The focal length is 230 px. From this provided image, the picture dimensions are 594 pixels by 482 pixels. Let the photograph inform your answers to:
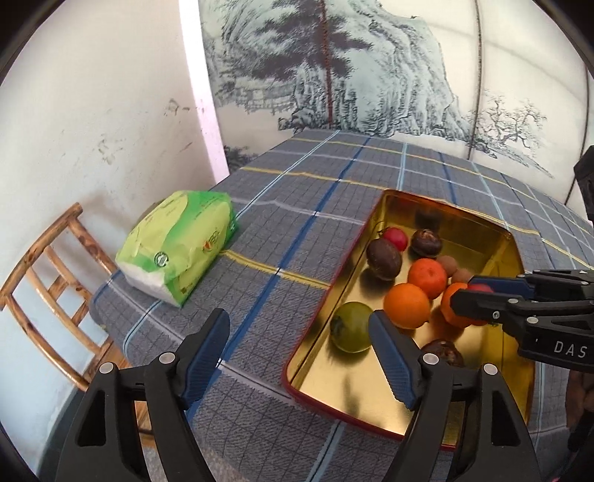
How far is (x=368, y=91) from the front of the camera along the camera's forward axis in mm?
567

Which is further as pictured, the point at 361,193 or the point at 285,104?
the point at 285,104

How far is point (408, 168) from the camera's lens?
41.1 centimetres

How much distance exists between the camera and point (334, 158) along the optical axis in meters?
0.45

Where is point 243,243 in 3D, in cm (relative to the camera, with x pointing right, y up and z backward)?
(-6.4, 0.9, -26.5)

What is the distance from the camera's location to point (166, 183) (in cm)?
79.7

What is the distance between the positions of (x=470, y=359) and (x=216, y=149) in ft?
3.62

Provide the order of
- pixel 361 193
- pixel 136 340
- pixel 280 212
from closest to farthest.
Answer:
pixel 136 340 < pixel 280 212 < pixel 361 193

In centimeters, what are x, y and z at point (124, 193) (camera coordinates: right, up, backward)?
(-62.6, 20.6, -63.3)

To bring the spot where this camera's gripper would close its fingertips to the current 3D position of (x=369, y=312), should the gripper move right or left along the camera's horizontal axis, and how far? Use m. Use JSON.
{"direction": "right", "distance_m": 0.052}

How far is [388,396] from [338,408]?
0.128 feet

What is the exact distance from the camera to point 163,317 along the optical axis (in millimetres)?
194

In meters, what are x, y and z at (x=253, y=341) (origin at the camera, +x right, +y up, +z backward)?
(-0.037, -0.076, -0.177)

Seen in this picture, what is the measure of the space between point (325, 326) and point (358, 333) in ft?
0.13

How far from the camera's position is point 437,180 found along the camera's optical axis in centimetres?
37.0

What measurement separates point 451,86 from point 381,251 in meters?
0.68

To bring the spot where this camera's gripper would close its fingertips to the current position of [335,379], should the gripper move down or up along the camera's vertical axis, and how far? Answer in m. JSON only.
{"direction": "down", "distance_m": 0.062}

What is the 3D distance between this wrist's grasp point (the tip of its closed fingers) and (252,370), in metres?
0.07

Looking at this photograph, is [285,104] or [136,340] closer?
[136,340]

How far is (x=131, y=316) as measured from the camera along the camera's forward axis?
0.19m

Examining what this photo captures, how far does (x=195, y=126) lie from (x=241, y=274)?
90.7 cm

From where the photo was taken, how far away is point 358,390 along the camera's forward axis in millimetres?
142

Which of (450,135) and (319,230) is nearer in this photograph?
(319,230)

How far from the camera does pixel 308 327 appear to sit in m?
0.13

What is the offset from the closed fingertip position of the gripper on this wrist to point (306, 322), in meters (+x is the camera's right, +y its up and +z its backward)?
(0.008, -0.027, -0.057)

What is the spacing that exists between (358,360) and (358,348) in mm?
21

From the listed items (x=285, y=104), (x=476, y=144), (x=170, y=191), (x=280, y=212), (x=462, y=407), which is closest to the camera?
(x=462, y=407)
